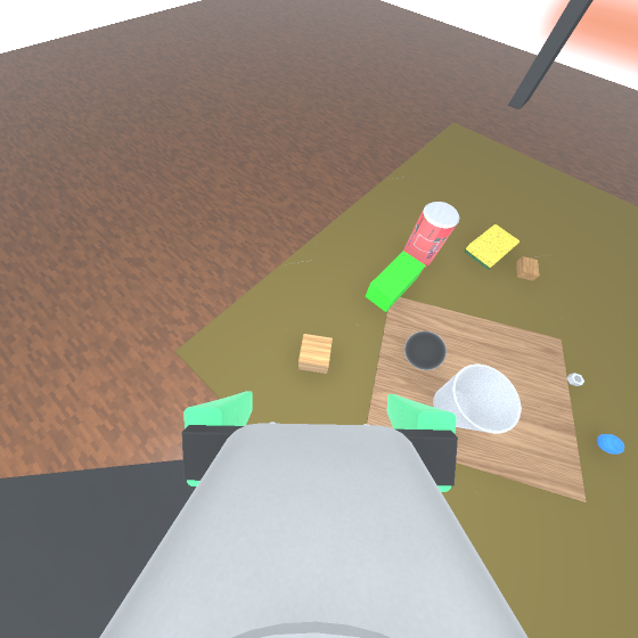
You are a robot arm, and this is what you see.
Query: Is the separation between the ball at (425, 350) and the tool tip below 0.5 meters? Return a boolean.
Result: True
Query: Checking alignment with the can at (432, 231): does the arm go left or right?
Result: Right
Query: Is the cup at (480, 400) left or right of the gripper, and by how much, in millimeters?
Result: Right by 254 millimeters
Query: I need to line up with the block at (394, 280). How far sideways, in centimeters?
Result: Right by 13.9 centimeters
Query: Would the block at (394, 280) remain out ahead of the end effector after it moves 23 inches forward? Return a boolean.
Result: False
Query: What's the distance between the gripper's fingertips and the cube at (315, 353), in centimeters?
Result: Approx. 27.3 centimeters
